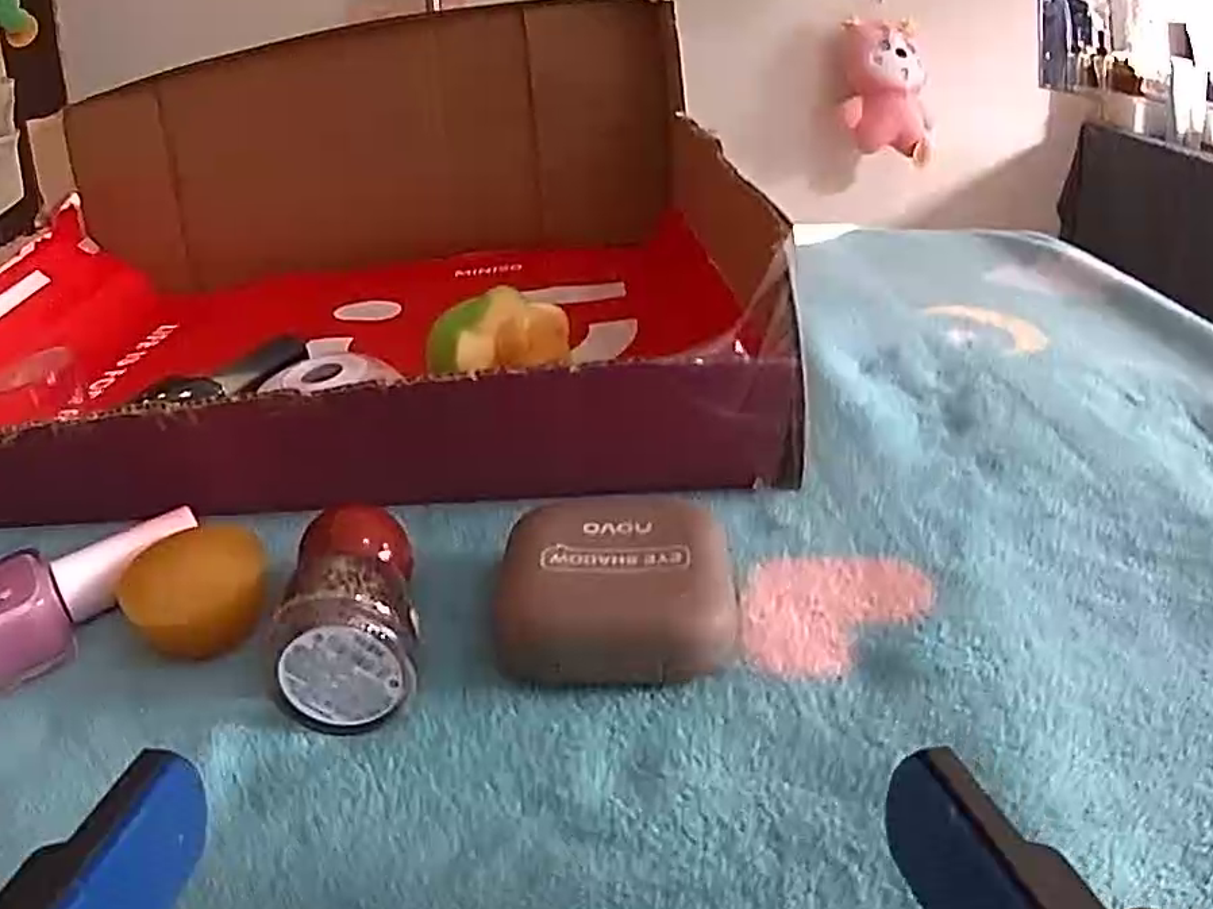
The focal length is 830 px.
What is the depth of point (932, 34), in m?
1.134
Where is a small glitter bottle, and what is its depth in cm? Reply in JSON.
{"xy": [341, 627], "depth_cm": 14.8}
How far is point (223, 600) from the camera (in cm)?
17.6
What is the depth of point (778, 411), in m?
0.201
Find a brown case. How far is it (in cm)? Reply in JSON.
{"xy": [611, 590], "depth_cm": 16.1}
